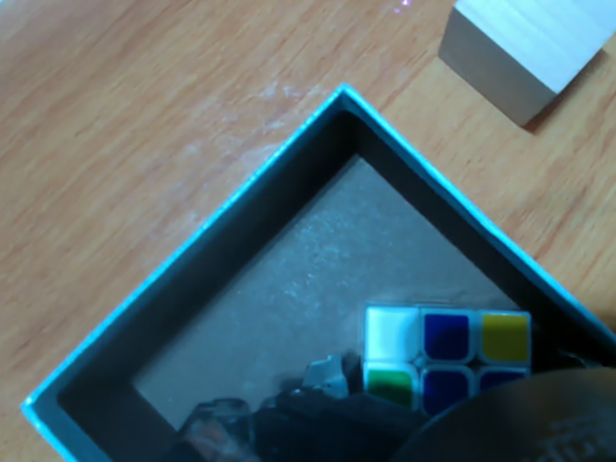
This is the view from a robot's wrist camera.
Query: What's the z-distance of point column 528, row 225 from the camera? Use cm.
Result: 24.8 centimeters
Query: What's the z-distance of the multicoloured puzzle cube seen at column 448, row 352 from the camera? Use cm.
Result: 18.3 centimeters
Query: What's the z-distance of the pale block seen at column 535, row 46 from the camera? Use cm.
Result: 20.5 centimeters
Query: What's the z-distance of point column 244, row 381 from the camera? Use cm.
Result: 25.1 centimeters
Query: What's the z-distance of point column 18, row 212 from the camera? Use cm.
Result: 26.8 centimeters
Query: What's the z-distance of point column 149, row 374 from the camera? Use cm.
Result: 25.5 centimeters
